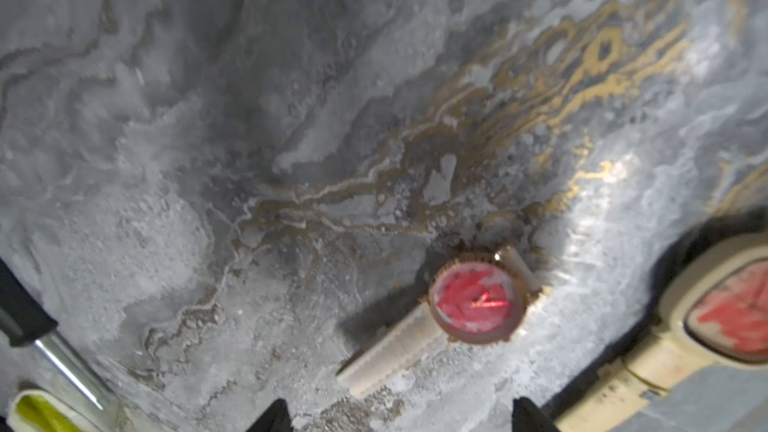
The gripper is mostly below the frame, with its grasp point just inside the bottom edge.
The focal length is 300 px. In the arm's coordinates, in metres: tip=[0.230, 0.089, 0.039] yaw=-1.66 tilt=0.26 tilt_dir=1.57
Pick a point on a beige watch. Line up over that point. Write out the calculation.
Beige watch: pixel (755, 304)
Spot straight below the gripper: (423, 351)
Gap right in the picture ≈ 0.090 m
Gap up in the picture ≈ 0.038 m
Picture right, in the arm's axes = (cos(yaw), sin(yaw)) = (cos(-1.66), sin(-1.66)) = (-0.089, -0.996)
Picture up, in the arm's axes = (-sin(yaw), cos(yaw)) = (0.996, -0.089)
Move = gap right × picture right + gap up × picture up = 0.090 × (-0.089, -0.996) + 0.038 × (0.996, -0.089) = (0.030, -0.093) m
Target = tip + move = (0.230, 0.089) + (0.030, -0.093) = (0.260, -0.004) m
Distance to move = √(0.030² + (-0.093)²) = 0.098 m
Lined up before moving (within 0.02 m)? 0.098 ≥ 0.02, so no
